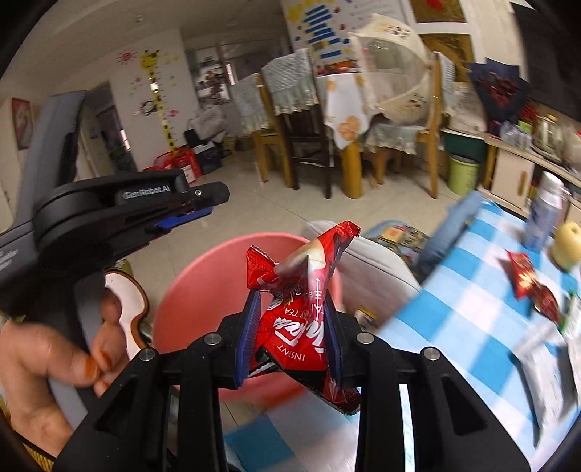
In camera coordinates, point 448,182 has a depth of 125.7 centimetres.
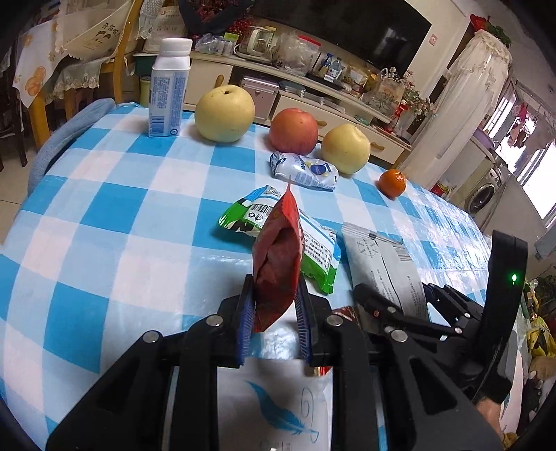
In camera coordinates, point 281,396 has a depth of 9.4 centimetres.
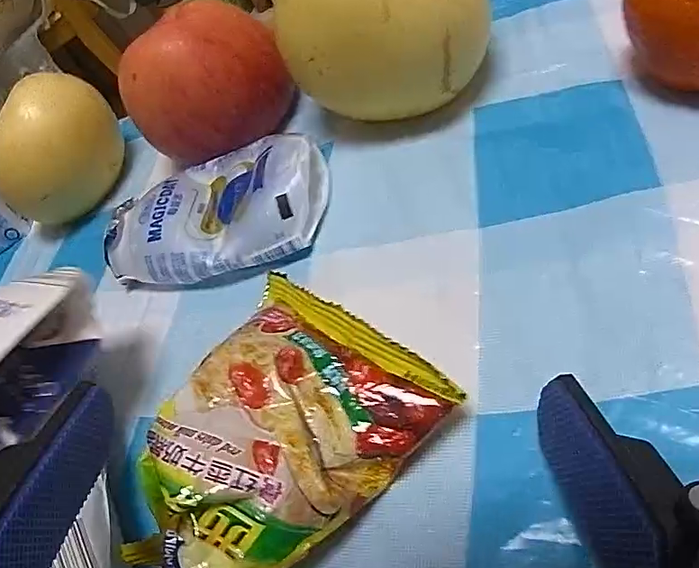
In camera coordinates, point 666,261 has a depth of 12.6 centimetres.
